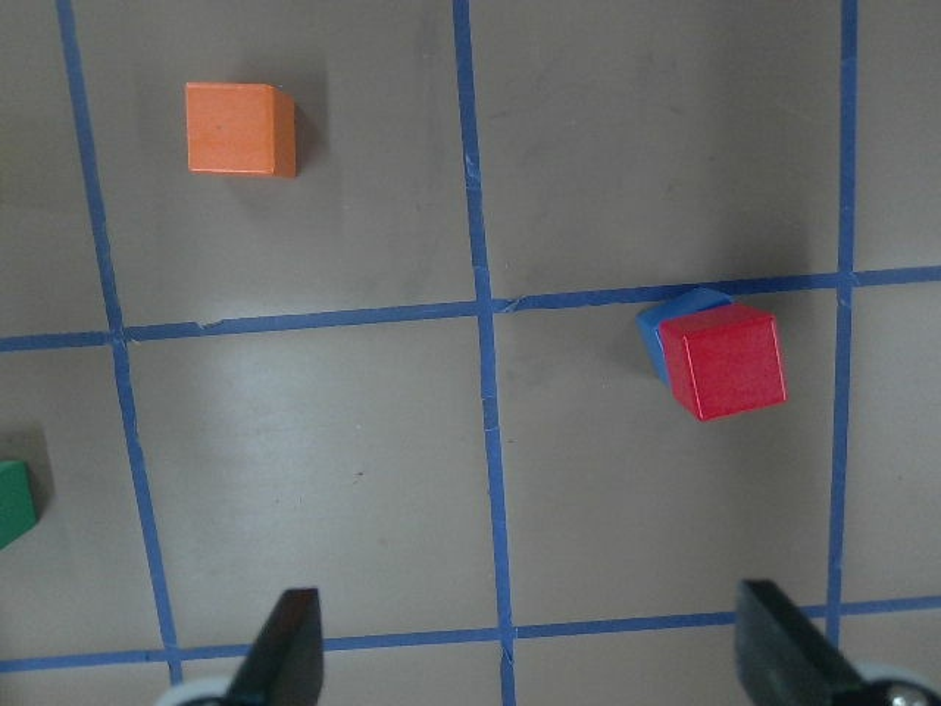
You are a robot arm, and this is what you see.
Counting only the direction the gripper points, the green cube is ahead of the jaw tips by 29 centimetres.
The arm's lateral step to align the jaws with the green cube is 32 centimetres left.
